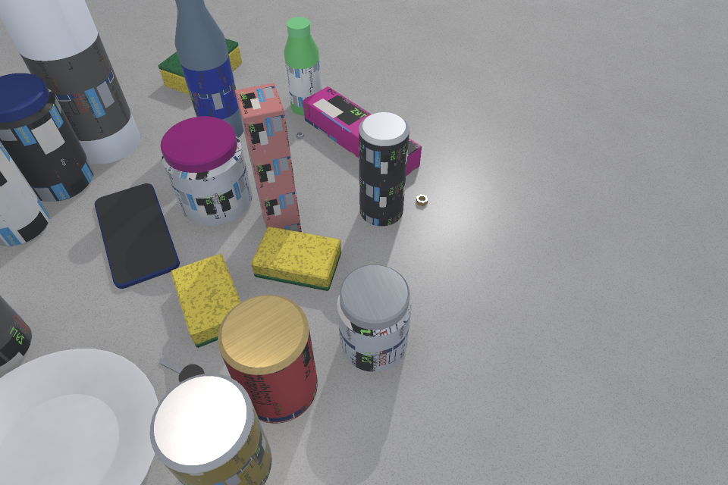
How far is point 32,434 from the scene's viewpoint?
49.2 centimetres

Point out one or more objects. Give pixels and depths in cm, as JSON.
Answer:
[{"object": "key", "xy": [184, 371], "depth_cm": 53.1}, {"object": "sponge", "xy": [297, 258], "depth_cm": 59.1}]

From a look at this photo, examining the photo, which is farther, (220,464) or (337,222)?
(337,222)

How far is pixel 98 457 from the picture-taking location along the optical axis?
1.571 feet

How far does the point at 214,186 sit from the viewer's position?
0.601 metres

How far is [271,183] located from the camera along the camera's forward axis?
22.60 inches

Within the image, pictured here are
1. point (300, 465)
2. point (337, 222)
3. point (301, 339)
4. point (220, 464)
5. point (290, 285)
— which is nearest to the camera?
point (220, 464)

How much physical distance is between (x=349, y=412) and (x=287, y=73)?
467 mm

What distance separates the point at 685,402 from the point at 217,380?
0.430 m

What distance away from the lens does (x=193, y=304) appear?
1.803ft

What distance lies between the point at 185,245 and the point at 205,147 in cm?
12.2

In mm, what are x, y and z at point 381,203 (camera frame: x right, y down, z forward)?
(20, -44, 616)

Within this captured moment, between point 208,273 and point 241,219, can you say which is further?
point 241,219

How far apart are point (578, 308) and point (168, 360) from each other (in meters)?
0.429

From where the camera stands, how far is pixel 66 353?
1.729 feet

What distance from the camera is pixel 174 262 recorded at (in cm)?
60.9

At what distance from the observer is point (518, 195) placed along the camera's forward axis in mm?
684

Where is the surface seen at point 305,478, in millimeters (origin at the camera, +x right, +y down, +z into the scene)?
(-50, 205, 471)
